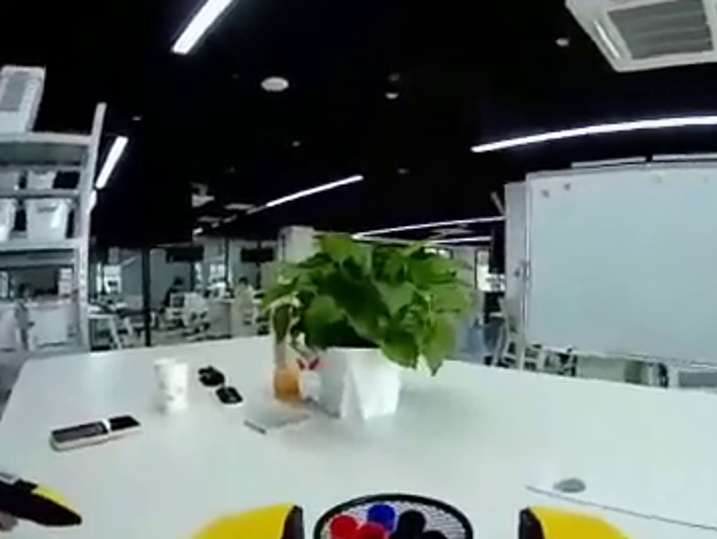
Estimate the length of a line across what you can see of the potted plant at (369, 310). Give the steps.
Real size ≈ 24.8 cm
Edge pixels: (316, 254), (417, 360)
Apparent size = √((417 − 316)² + (360 − 254)²) = 146 px
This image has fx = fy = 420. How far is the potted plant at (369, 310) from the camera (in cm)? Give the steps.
Depth = focal length × real size / apparent size = 420 × 24.8 / 146 = 71.3 cm
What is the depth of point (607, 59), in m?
2.053
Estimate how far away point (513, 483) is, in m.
0.470
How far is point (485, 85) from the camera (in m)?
2.926
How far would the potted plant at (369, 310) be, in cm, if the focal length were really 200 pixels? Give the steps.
Depth = focal length × real size / apparent size = 200 × 24.8 / 146 = 34.0 cm
